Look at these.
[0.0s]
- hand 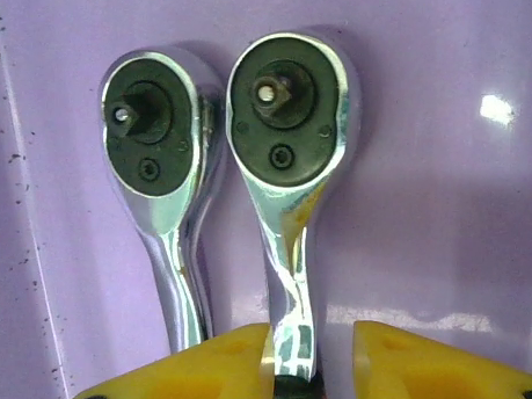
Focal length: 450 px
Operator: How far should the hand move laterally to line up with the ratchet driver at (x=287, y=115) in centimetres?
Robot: left by 0.5 cm
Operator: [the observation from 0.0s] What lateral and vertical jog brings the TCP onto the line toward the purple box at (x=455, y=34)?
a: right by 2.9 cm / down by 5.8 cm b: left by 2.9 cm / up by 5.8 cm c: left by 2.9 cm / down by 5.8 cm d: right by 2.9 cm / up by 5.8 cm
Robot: d: right by 2.9 cm / up by 5.8 cm
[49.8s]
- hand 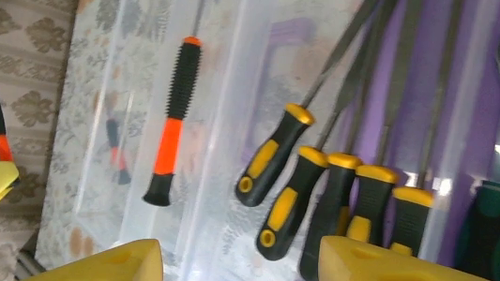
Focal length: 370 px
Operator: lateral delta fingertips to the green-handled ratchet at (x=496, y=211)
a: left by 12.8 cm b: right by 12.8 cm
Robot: b: right by 12.8 cm
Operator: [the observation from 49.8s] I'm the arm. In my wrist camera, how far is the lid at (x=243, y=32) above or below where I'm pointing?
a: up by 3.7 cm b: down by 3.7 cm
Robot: a: up by 3.7 cm
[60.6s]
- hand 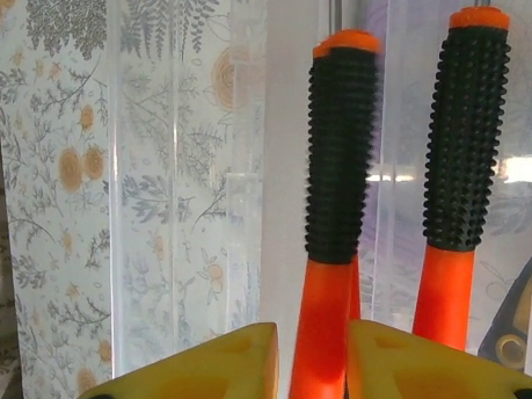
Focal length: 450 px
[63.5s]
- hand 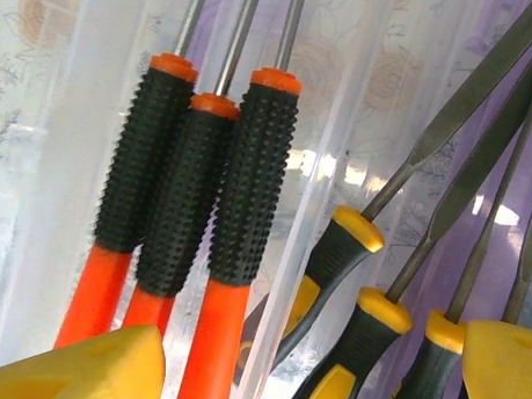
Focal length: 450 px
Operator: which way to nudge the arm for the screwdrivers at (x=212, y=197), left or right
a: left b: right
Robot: a: left
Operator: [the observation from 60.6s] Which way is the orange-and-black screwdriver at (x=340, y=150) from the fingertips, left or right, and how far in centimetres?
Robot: right by 0.5 cm
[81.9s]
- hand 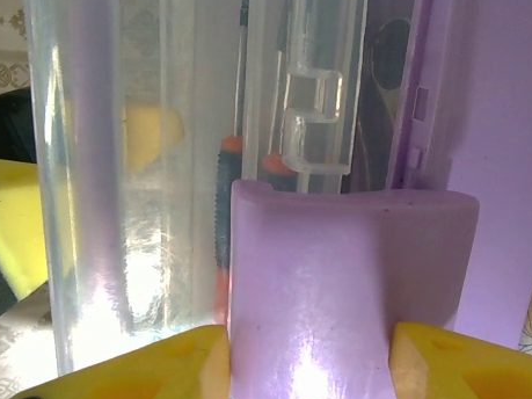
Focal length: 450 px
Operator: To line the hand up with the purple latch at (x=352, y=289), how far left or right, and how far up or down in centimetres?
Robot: right by 0.7 cm / up by 1.5 cm
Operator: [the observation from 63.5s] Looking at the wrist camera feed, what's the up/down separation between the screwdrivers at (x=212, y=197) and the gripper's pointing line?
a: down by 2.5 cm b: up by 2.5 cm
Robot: b: up by 2.5 cm
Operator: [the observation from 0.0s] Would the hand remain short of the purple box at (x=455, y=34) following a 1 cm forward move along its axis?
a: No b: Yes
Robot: b: Yes
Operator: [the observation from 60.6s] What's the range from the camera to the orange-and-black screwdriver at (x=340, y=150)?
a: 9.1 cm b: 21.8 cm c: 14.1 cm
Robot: a: 9.1 cm
